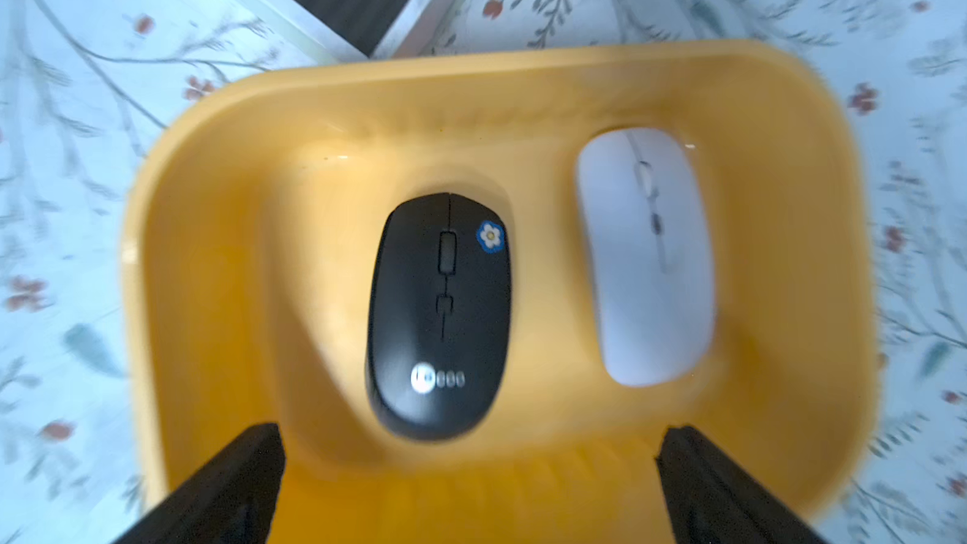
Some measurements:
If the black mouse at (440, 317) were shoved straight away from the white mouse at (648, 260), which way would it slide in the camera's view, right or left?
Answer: left
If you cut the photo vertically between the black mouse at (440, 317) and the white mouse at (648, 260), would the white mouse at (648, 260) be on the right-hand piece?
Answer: yes
